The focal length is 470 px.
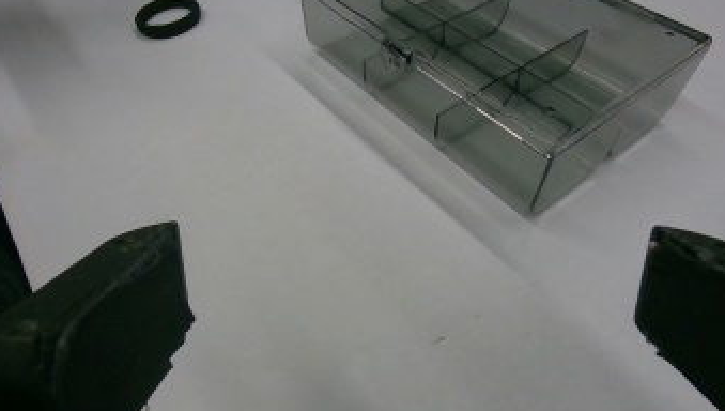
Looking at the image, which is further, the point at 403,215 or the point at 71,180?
the point at 71,180

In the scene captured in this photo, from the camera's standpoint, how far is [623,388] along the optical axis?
166 millimetres

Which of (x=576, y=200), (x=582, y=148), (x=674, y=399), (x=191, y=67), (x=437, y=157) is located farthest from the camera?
(x=191, y=67)

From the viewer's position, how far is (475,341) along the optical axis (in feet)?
0.586

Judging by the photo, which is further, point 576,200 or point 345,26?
point 345,26

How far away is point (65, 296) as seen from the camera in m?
0.061

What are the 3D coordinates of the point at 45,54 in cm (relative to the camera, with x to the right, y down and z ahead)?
(-21.1, -10.1, 31.3)

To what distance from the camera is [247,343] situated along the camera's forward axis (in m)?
0.181

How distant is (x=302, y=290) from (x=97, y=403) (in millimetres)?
136

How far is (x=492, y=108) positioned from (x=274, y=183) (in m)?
0.110

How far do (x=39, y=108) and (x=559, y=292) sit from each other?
11.86 inches

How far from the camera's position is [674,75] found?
0.214 m

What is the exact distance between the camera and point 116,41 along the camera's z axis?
1.052 ft

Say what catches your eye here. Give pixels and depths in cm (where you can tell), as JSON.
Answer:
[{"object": "ring", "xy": [170, 16]}, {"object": "box", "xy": [507, 73], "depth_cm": 25.5}]

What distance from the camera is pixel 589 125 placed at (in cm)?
19.0

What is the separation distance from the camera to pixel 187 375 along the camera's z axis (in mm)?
174

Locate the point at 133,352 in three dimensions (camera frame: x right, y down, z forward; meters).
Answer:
(-0.034, 0.022, 0.069)

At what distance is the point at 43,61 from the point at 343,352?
0.284 metres
